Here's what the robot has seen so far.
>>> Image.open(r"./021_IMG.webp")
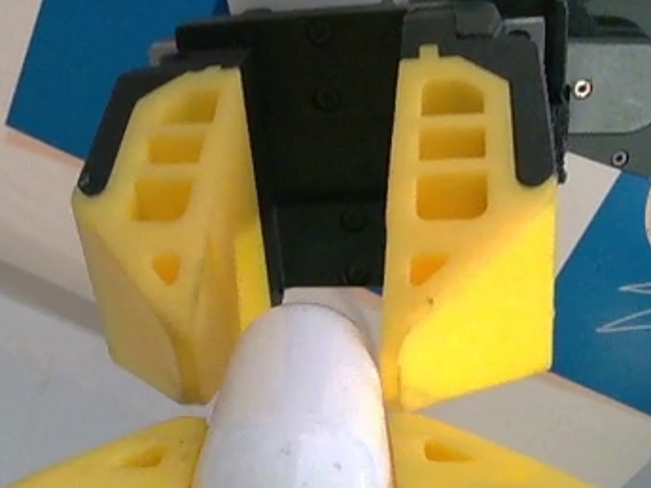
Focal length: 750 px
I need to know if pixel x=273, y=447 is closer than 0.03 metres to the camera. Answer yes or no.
no
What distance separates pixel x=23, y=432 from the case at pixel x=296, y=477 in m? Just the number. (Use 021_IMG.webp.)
0.560
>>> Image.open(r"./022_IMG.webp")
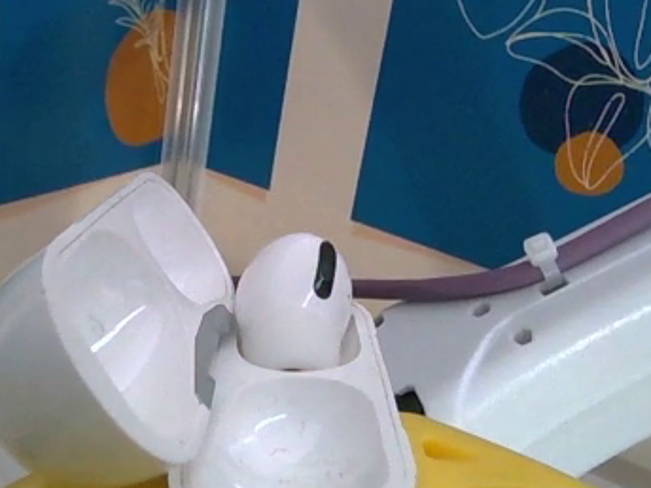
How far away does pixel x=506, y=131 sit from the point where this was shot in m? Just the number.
0.733
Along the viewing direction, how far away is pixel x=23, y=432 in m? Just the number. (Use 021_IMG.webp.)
0.565
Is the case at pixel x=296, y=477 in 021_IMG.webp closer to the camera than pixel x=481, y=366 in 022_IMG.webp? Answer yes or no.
yes
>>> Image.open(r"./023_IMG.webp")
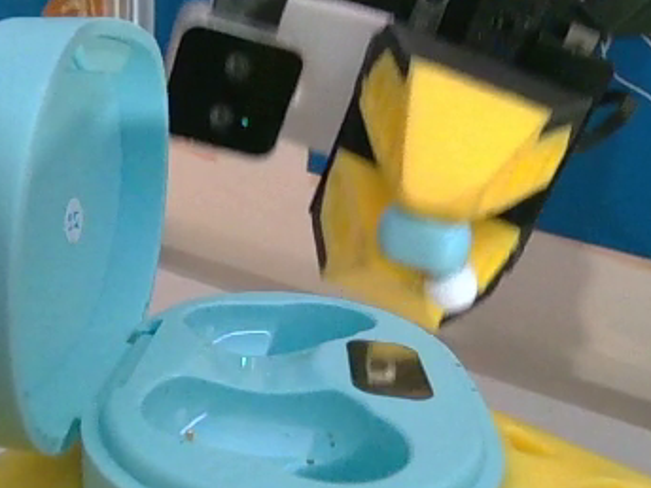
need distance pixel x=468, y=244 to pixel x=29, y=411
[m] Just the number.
0.118
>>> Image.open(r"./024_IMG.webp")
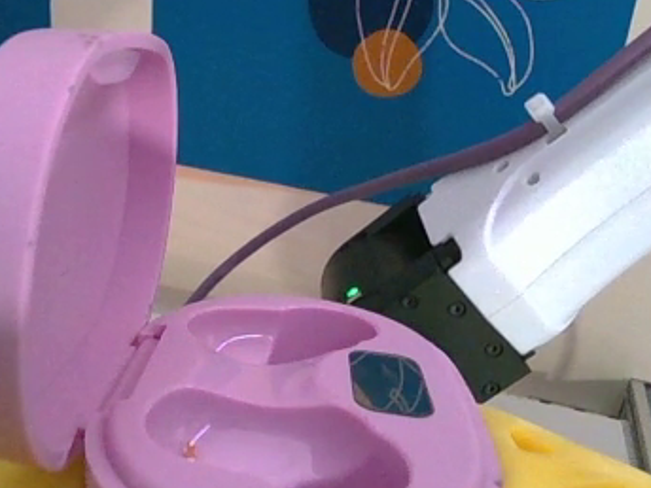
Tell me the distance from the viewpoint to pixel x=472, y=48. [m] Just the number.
0.628
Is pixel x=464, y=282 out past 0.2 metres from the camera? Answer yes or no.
yes
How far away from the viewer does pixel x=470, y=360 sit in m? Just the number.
0.274
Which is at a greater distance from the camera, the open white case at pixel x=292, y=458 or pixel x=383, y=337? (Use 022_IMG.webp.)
pixel x=383, y=337
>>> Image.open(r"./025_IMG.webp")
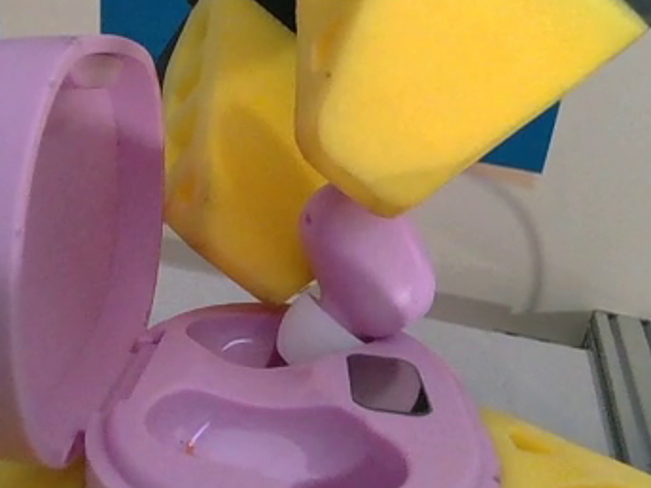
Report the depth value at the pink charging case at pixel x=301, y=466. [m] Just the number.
0.073
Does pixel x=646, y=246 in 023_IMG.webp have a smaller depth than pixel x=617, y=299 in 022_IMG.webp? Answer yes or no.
no
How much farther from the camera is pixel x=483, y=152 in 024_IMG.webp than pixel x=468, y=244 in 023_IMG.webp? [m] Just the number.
0.129
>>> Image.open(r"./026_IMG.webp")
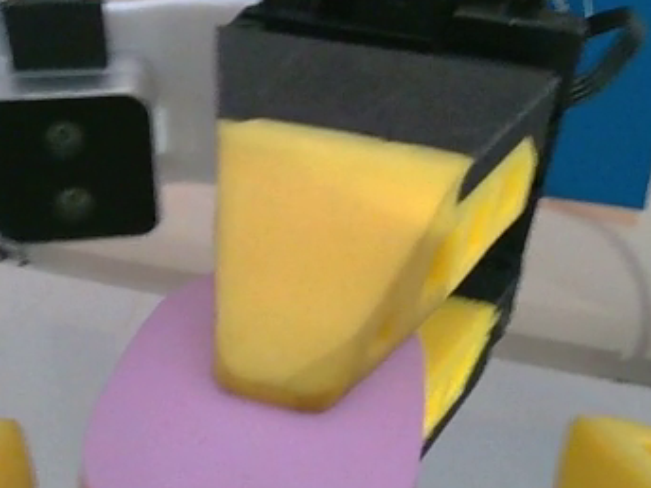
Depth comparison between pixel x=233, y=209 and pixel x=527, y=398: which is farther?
pixel x=527, y=398
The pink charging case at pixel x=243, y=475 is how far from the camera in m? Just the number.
0.084
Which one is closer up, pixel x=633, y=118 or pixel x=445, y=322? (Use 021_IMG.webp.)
pixel x=445, y=322
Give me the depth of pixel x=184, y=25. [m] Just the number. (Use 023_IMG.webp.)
0.221
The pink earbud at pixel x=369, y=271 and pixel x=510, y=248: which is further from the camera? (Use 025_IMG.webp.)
pixel x=510, y=248
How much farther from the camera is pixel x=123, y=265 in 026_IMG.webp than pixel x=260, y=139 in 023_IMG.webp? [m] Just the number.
0.579
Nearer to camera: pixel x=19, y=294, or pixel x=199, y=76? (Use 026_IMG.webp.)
pixel x=199, y=76
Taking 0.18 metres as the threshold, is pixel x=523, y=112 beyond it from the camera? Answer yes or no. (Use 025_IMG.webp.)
no
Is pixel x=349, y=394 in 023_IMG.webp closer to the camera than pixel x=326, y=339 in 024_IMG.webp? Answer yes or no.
yes
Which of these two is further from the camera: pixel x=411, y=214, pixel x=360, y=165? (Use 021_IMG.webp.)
pixel x=360, y=165
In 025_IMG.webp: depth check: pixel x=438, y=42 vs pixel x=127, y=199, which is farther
pixel x=127, y=199
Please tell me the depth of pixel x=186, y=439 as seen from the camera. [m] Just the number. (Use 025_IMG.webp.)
0.073
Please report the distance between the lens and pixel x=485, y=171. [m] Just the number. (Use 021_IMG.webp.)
0.115
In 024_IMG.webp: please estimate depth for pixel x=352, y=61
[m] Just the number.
0.657
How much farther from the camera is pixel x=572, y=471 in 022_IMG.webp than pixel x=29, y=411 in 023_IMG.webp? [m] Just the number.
0.160
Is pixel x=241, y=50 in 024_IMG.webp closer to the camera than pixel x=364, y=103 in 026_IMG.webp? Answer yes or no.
no
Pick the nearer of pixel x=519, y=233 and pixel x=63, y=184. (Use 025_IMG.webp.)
pixel x=63, y=184
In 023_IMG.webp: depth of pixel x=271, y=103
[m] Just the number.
0.236
